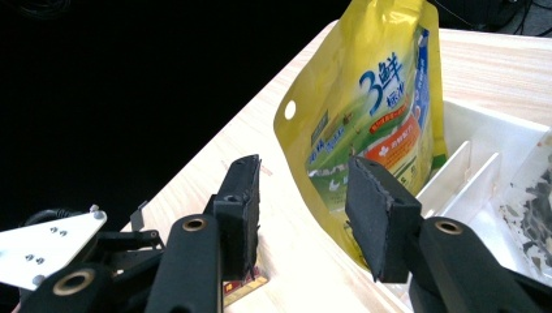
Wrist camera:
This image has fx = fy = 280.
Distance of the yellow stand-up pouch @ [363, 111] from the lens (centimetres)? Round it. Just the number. 15
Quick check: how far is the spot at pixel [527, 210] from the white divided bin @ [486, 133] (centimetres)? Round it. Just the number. 6
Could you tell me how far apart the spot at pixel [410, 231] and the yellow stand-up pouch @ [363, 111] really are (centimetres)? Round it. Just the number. 9
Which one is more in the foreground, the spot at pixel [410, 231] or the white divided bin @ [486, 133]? spot at pixel [410, 231]
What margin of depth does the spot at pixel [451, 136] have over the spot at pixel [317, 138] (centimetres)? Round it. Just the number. 10
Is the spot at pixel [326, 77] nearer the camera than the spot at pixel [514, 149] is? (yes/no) Yes.
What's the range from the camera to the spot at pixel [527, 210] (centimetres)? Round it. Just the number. 19
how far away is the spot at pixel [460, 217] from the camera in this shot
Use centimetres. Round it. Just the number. 22
